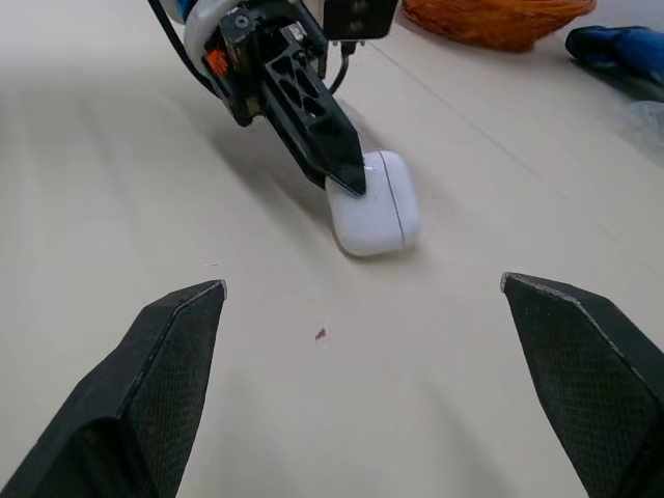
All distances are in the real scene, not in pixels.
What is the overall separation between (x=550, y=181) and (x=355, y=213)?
184 mm

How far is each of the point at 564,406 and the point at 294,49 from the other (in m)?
0.196

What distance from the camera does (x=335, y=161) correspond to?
0.208 meters

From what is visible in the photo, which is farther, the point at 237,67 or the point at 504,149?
the point at 504,149

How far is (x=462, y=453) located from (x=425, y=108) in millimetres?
290

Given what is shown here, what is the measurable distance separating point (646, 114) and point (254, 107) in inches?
17.39

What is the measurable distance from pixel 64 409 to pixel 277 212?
0.587 feet

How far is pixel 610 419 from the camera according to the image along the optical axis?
65 millimetres

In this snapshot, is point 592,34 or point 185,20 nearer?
point 185,20

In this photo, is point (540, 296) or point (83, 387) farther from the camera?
point (540, 296)

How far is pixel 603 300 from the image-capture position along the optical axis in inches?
2.92

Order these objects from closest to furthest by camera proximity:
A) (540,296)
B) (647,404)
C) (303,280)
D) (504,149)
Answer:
(647,404) < (540,296) < (303,280) < (504,149)

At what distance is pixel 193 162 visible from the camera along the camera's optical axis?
246 millimetres

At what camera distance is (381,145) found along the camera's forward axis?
11.68 inches

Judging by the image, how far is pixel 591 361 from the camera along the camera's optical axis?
0.069m

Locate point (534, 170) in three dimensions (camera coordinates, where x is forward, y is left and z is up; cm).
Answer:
(31.5, -15.7, 6.2)

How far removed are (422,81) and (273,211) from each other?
24.9cm

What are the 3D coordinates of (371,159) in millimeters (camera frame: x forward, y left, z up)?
(219, -21, 49)

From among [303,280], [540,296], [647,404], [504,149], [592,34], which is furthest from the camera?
[592,34]

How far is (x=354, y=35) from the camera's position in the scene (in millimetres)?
224

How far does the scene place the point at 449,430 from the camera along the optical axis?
0.510 feet

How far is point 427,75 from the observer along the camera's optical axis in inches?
16.02

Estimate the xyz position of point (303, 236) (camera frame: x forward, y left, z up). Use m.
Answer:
(0.222, 0.016, 0.008)
